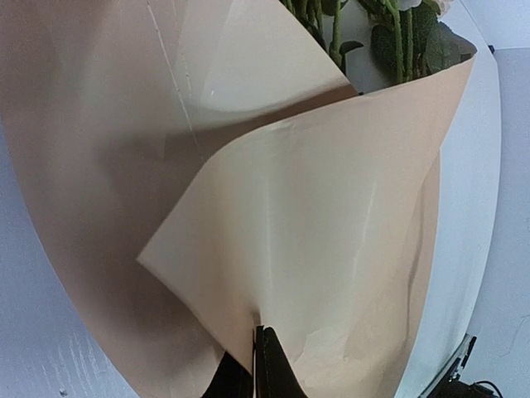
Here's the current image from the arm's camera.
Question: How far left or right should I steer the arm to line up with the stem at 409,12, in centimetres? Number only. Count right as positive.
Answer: 10.1

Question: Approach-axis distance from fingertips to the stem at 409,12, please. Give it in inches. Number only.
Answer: 4.7

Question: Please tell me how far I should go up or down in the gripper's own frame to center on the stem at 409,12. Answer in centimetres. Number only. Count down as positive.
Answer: -13.5

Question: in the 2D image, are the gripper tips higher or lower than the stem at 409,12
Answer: lower

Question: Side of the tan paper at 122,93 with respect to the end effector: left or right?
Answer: left

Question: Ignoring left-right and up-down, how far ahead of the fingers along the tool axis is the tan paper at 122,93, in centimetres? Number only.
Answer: 2.6

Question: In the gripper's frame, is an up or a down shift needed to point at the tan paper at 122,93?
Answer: up

